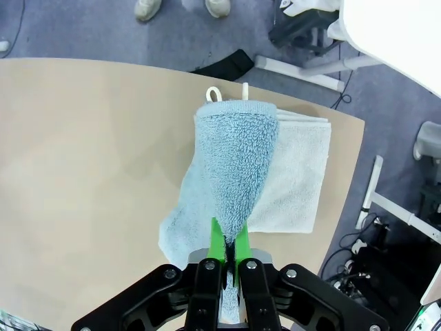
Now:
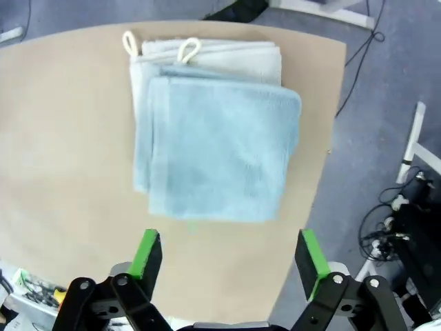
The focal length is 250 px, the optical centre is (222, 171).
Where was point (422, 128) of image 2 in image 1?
[379, 178]
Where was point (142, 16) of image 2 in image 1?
[134, 59]
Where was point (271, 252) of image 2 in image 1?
hidden
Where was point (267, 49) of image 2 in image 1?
[325, 124]
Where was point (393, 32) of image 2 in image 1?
[359, 94]
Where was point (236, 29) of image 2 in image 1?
[300, 103]
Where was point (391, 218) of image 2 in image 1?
[351, 261]
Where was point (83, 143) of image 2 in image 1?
[137, 183]
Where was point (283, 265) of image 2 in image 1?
hidden
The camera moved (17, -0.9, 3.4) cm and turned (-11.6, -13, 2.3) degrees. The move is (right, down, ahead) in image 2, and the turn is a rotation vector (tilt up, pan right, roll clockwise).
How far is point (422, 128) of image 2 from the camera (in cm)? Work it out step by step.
Same point in image 1: (379, 178)
Lens distortion: too large to triangulate
Estimated depth ≈ 110.8 cm
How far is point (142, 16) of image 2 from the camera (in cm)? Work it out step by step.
Same point in image 1: (134, 59)
Lens distortion: too large to triangulate
Estimated depth ≈ 99.3 cm
